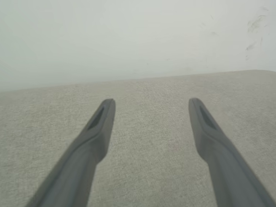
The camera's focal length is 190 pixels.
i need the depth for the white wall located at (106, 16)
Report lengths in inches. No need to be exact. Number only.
19
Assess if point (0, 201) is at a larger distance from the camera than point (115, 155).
No
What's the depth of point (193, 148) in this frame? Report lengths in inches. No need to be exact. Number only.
9
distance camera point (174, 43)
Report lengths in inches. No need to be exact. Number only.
22
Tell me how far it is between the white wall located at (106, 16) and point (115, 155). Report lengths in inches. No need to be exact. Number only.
15
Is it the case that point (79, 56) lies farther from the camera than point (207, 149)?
Yes
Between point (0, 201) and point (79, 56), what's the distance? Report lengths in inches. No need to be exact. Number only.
15
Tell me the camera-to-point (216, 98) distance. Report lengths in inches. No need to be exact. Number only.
14
